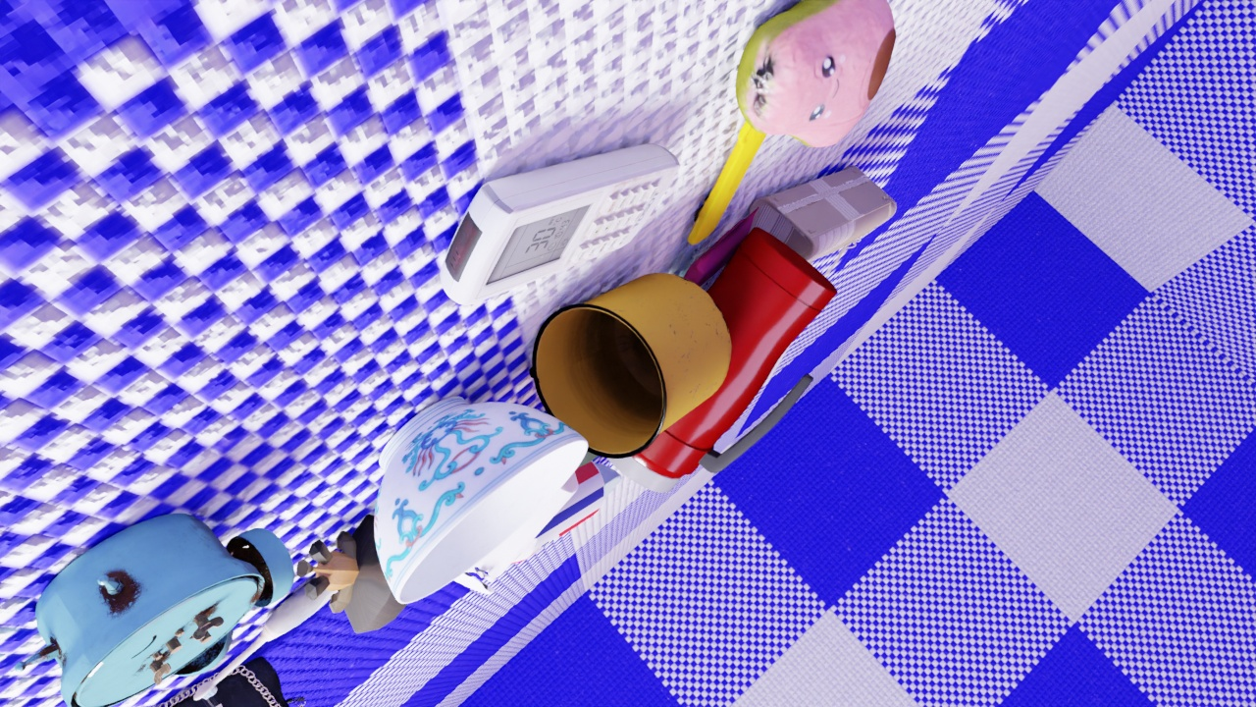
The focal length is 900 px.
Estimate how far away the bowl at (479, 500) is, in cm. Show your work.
Endpoints: (380, 457), (584, 457)
True size ≈ 12.5 cm
Size in pixels = 584 − 380 = 204 px
Distance from the camera = focal length × true size ÷ size in pixels = 900 × 12.5 ÷ 204 = 55.1 cm
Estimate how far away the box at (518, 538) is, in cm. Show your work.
Endpoints: (464, 586), (579, 483)
True size ≈ 11.3 cm
Size in pixels = √((579 − 464)² + (586 − 483)²) = 154 px
Distance from the camera = focal length × true size ÷ size in pixels = 900 × 11.3 ÷ 154 = 66.0 cm
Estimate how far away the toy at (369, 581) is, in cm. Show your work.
Endpoints: (339, 535), (396, 618)
True size ≈ 6.5 cm
Size in pixels = √((396 − 339)² + (618 − 535)²) = 101 px
Distance from the camera = focal length × true size ÷ size in pixels = 900 × 6.5 ÷ 101 = 57.9 cm
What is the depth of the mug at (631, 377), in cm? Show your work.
Endpoints: (554, 416), (709, 294)
True size ≈ 13.0 cm
Size in pixels = √((709 − 554)² + (416 − 294)²) = 197 px
Distance from the camera = focal length × true size ÷ size in pixels = 900 × 13.0 ÷ 197 = 59.4 cm
